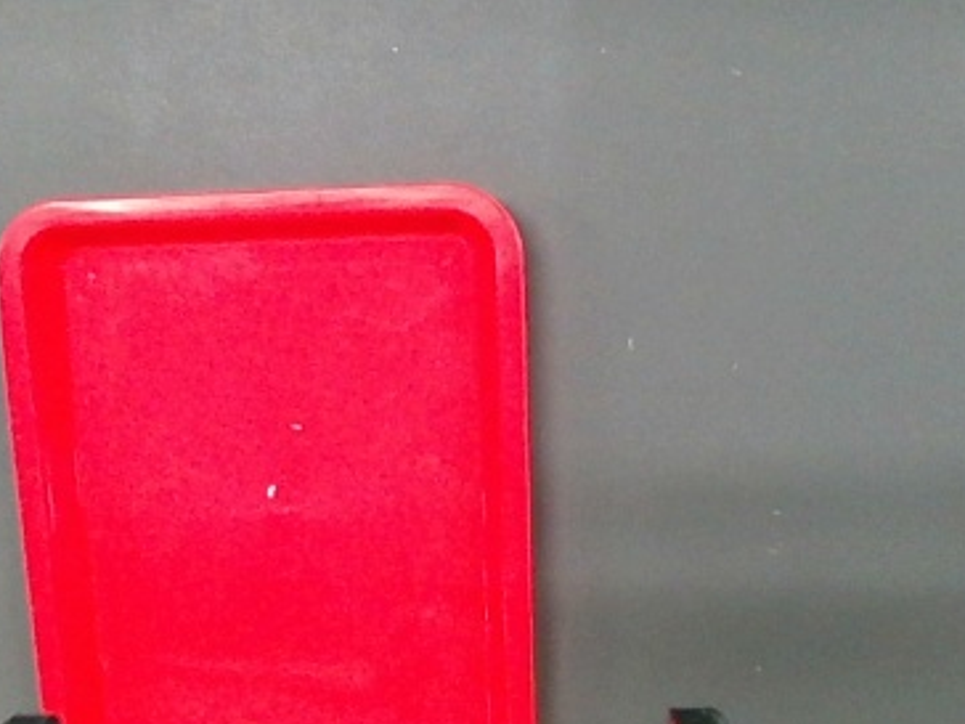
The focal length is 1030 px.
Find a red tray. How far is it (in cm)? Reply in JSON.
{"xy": [271, 385], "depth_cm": 54.0}
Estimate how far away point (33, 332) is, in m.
0.523
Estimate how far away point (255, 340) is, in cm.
53.6
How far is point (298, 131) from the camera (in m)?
0.518
